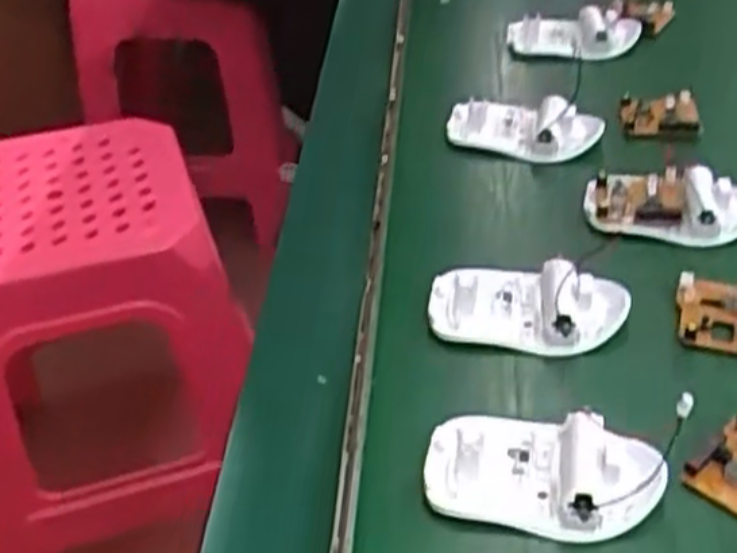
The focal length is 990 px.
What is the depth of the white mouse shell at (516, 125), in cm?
62.8
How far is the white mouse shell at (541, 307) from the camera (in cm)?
49.2
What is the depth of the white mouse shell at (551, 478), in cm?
41.1
